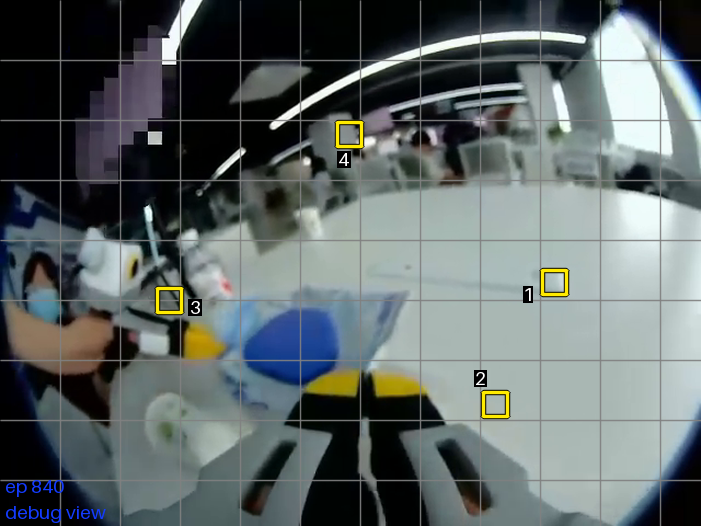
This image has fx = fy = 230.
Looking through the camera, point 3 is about 1236 mm away.
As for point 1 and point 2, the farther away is point 1.
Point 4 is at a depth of 4138 mm.
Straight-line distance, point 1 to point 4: 4785 mm.
